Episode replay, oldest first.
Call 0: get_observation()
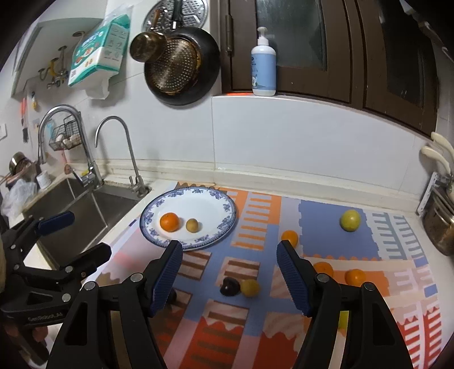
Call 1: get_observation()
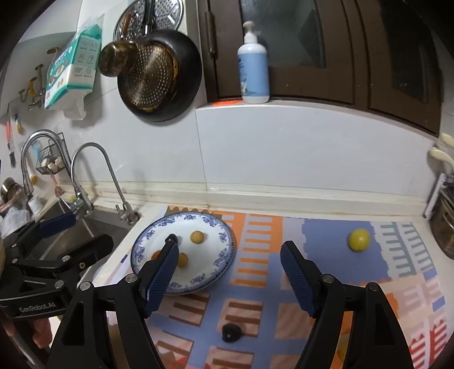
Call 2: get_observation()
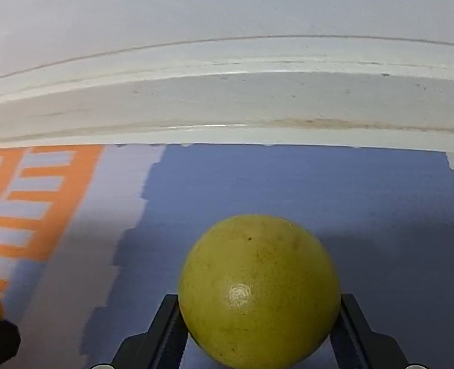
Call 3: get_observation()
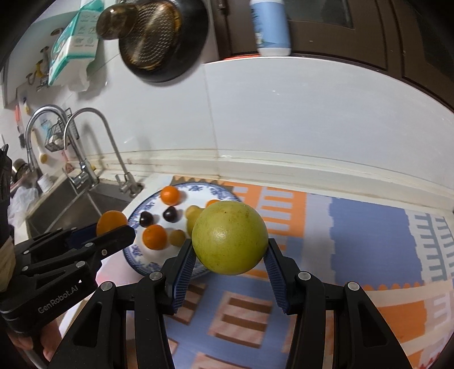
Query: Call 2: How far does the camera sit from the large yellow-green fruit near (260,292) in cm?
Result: 8.6 cm, roughly.
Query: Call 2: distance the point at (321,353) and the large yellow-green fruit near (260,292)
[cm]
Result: Estimated: 7.7 cm.
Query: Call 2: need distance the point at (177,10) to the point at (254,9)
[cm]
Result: Estimated: 5.2 cm.
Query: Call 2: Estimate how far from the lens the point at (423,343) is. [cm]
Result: It's 13.2 cm away.
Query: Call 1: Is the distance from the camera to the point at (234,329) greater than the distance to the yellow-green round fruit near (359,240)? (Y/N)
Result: N
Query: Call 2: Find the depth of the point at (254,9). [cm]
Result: 22.0 cm.
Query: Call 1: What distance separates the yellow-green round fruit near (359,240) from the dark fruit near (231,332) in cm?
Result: Estimated: 27.9 cm.
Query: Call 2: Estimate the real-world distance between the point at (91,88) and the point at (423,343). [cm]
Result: approx 27.3 cm
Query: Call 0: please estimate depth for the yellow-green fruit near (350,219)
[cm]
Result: Close to 30.6 cm.
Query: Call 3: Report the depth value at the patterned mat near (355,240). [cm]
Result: 21.4 cm.
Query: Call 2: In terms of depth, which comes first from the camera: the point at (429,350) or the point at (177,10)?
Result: I'd say the point at (429,350).
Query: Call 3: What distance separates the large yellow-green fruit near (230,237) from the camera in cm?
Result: It's about 8.8 cm away.
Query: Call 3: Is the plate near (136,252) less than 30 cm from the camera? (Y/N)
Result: Y
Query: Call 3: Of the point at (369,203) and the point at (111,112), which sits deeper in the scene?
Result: The point at (111,112) is more distant.
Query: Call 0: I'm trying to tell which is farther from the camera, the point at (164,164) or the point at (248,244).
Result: The point at (164,164), it's more distant.
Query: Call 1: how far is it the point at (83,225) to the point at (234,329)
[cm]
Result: Around 58.7 cm, point to point.
